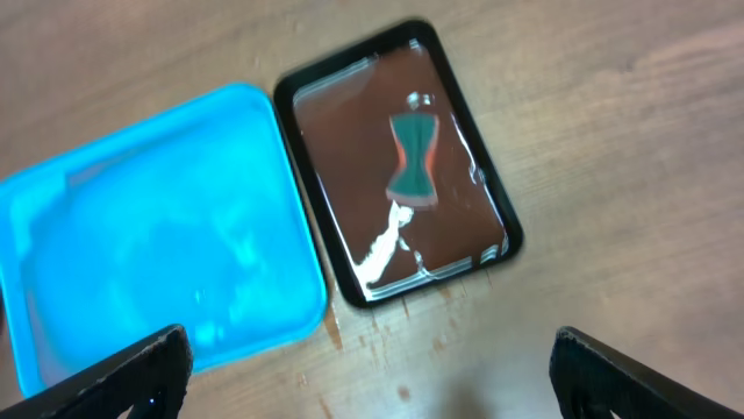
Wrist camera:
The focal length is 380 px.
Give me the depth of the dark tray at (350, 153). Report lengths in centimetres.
43.0 centimetres from the camera.
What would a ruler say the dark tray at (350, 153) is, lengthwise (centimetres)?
It comes to about 28.4 centimetres.
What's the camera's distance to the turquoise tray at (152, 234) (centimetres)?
Roughly 46.7 centimetres.
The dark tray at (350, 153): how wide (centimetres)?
That'd be about 20.2 centimetres.
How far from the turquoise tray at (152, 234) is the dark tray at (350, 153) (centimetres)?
26.8 centimetres or so.
